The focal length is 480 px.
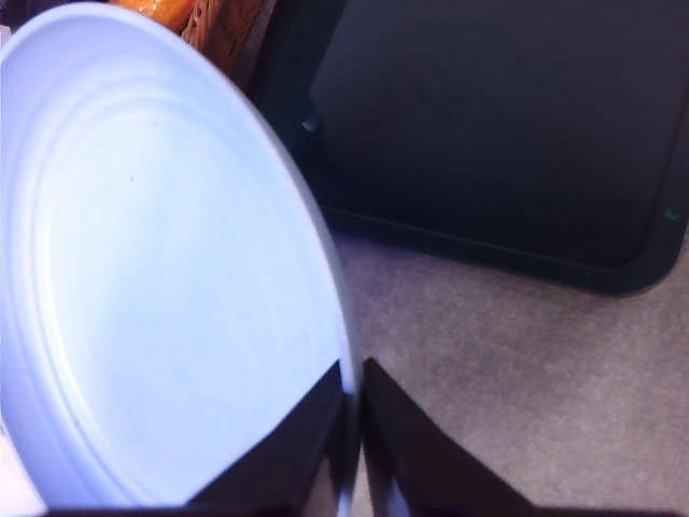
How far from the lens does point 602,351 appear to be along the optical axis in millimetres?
211

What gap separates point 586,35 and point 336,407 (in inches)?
9.08

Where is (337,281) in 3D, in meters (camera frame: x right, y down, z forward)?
(-0.003, 0.005, 0.106)

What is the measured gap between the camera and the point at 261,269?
14.3 centimetres

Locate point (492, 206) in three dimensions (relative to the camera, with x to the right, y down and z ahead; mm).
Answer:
(70, -25, 243)

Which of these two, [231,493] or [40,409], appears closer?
[231,493]

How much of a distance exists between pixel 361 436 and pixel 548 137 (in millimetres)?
188

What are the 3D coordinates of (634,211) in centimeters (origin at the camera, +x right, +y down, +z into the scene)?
(12.3, -2.0, 21.3)

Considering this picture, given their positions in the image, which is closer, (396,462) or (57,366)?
(396,462)

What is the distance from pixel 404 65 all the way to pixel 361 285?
13.1 centimetres

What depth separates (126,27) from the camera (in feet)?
0.441

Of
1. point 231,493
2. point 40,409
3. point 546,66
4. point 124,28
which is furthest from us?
point 546,66

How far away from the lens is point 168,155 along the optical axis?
16.0 centimetres

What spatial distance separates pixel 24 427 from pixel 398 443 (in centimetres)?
19.4

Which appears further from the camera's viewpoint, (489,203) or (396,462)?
(489,203)

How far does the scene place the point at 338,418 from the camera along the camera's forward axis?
0.093m

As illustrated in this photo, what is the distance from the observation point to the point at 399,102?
0.280m

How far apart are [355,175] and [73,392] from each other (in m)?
0.178

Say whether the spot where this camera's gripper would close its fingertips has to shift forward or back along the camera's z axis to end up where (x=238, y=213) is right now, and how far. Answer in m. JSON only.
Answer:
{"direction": "forward", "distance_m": 0.022}

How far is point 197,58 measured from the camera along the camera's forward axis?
0.384ft

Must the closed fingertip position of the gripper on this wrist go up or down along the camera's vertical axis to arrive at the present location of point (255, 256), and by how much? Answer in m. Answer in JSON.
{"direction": "up", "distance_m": 0.030}

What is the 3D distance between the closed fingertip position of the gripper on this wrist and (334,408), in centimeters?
3.1

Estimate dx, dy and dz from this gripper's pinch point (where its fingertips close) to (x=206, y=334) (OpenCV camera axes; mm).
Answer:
(-50, -4, 39)

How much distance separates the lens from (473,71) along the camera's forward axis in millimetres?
262

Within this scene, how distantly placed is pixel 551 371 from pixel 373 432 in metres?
0.151

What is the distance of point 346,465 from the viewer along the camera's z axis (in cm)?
10.3

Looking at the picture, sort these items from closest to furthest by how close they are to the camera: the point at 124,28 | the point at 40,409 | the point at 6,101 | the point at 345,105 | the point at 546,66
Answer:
the point at 124,28, the point at 6,101, the point at 40,409, the point at 546,66, the point at 345,105
